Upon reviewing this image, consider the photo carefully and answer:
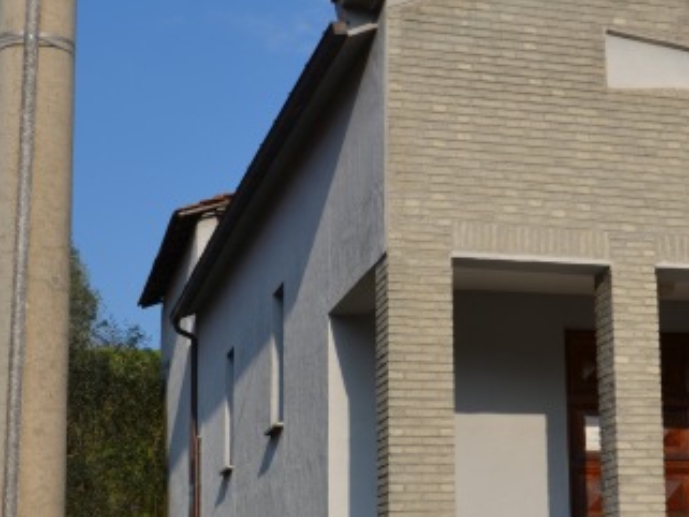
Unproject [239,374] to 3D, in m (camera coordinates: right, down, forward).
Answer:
(-1.23, 1.36, 20.01)

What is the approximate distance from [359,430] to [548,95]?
3293mm

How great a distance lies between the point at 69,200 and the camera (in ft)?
35.7

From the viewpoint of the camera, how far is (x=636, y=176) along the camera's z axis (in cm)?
1322

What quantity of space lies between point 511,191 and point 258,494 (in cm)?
621

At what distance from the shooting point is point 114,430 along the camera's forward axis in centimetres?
2918

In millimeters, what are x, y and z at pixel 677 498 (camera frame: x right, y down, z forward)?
(3019, 2190, 15105)

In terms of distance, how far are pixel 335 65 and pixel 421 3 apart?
1153 millimetres

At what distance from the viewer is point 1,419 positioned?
10.4 m

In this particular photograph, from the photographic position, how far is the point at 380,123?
1298cm

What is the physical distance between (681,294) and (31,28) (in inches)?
260

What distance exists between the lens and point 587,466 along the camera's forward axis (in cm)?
1488

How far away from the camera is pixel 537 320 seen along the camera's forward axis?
15138 mm

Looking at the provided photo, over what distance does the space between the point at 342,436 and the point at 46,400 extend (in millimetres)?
4226

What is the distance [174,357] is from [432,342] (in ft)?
49.7

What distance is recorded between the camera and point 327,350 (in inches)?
578

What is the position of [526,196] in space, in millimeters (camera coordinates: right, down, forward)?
(1413, -484, 12993)

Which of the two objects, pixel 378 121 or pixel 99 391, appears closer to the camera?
pixel 378 121

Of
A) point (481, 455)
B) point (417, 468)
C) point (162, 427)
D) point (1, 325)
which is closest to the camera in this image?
point (1, 325)

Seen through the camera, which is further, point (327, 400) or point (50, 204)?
point (327, 400)

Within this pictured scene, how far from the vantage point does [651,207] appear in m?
13.2

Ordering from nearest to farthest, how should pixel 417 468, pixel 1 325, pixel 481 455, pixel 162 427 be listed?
pixel 1 325 → pixel 417 468 → pixel 481 455 → pixel 162 427

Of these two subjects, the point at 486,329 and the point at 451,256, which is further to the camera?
the point at 486,329
